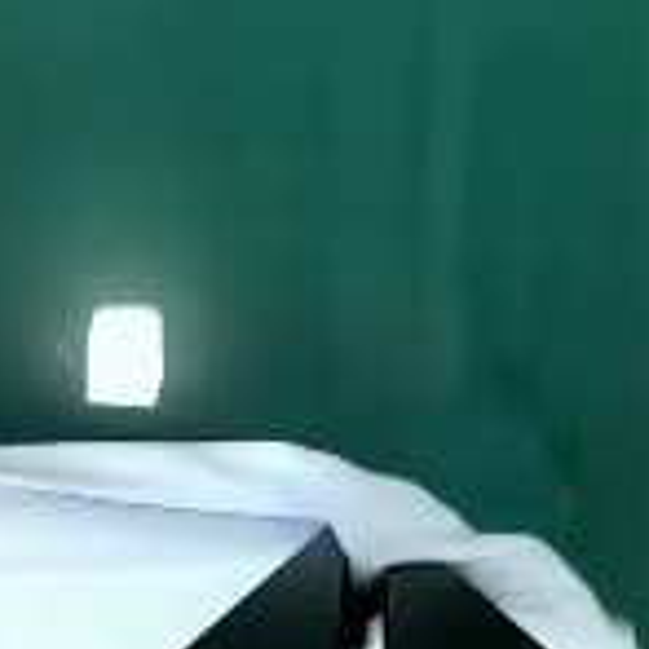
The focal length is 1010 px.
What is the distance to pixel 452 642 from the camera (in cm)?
11.6

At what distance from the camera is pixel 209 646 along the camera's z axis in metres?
0.117

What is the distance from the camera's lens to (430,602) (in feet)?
0.422

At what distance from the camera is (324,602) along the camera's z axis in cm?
13.1

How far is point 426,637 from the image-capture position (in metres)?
0.119

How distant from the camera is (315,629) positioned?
0.123m
